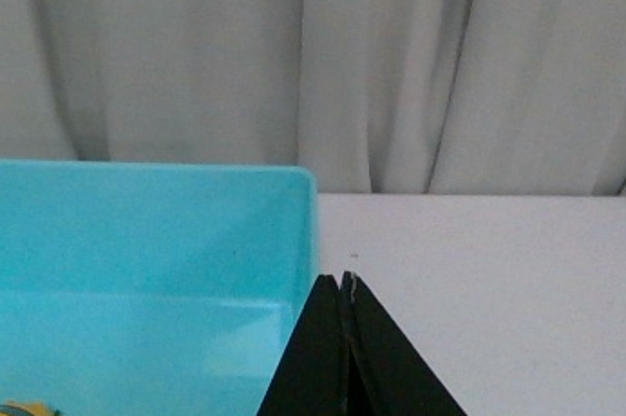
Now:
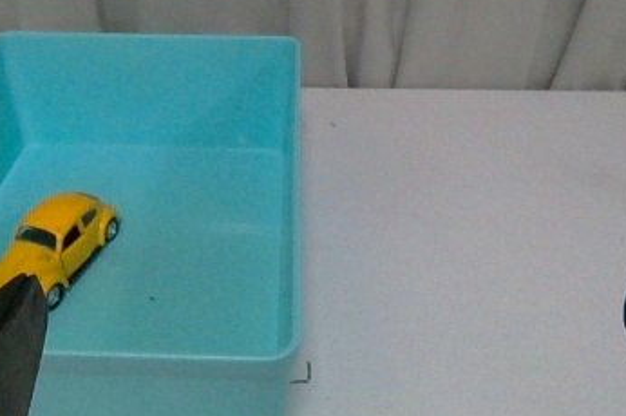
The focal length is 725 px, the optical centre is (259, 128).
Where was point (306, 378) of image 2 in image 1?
out of view
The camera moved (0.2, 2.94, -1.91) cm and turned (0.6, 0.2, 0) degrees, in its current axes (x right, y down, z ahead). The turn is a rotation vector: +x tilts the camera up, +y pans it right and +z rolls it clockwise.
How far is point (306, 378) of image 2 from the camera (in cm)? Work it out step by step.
In image 1: out of view, so can't triangulate
Estimated depth ~ 40.5 cm
